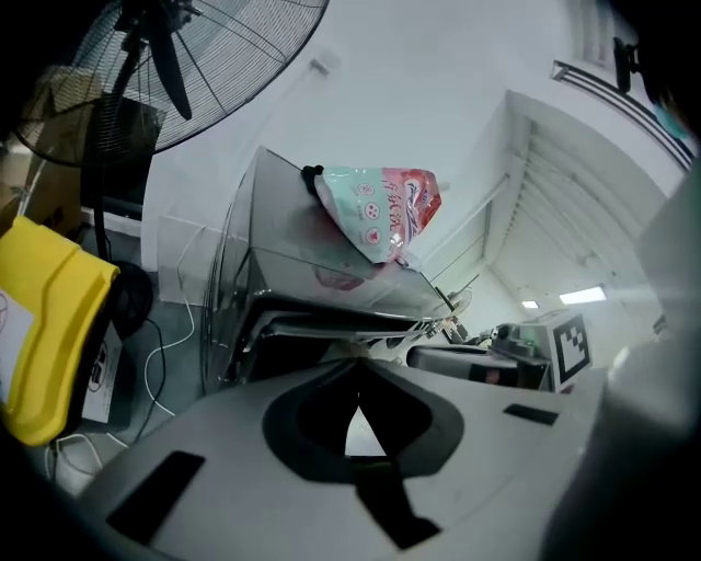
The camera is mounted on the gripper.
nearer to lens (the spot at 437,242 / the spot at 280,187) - the spot at 280,187
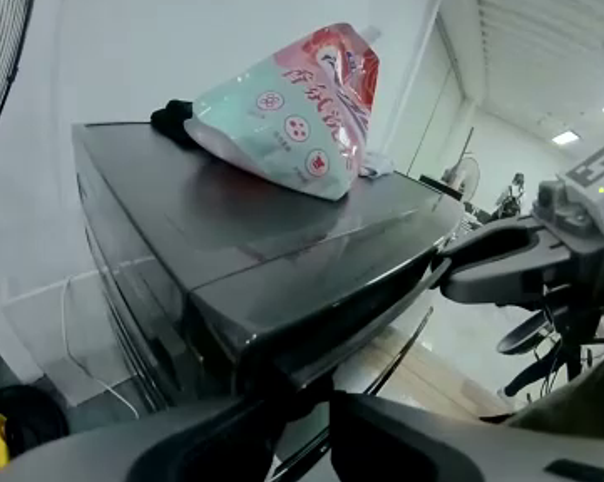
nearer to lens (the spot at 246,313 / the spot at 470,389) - the spot at 246,313
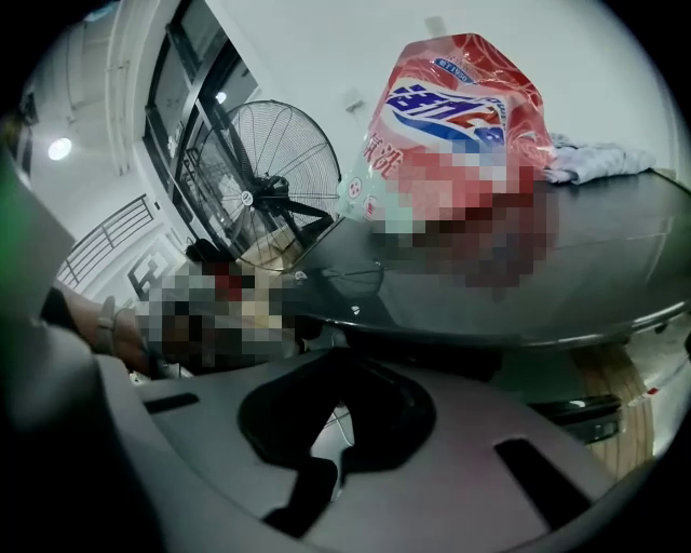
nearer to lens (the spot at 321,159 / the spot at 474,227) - the spot at 474,227
